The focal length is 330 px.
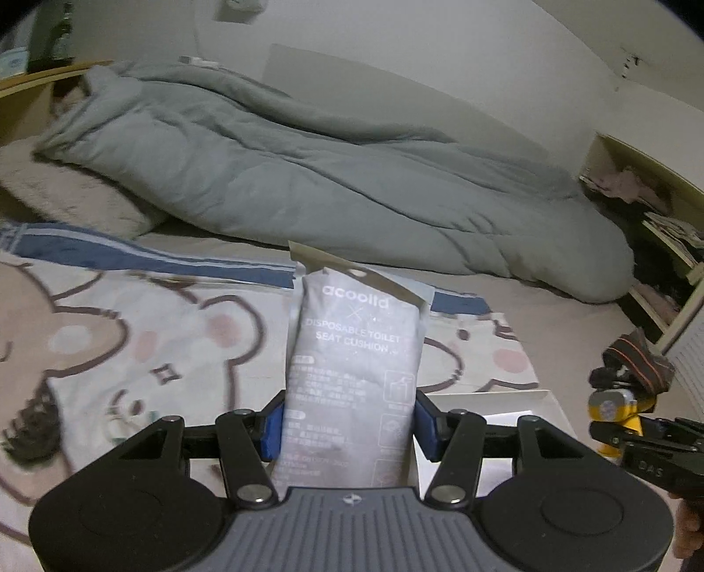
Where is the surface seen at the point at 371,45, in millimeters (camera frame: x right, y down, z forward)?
(65, -883, 776)

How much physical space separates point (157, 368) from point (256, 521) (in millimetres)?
348

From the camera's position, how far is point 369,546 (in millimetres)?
46

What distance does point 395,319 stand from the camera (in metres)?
0.146

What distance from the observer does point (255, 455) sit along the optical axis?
77mm

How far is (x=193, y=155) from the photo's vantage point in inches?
19.37

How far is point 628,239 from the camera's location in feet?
3.215

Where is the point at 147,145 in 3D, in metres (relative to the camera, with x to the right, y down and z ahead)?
(-0.352, -0.303, 0.427)

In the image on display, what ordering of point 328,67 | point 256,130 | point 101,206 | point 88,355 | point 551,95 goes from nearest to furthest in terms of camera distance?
point 88,355, point 101,206, point 256,130, point 328,67, point 551,95

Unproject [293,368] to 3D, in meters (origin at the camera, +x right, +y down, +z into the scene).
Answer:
(-0.023, 0.019, 0.130)

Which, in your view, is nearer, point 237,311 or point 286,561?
point 286,561

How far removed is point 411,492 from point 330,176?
2.152 feet

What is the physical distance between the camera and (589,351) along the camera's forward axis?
68.0 centimetres

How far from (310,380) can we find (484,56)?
128.7cm

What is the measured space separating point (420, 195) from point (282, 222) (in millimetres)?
314

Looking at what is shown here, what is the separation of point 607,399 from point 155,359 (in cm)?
45.4

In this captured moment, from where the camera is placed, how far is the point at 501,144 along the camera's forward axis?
103.9 cm

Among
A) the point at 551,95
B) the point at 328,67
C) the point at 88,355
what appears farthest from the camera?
the point at 551,95

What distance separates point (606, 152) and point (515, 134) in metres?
0.583

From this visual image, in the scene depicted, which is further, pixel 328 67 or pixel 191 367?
pixel 328 67

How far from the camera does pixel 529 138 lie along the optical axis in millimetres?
1044

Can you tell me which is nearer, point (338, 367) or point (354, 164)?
point (338, 367)

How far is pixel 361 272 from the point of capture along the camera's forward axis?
151 millimetres
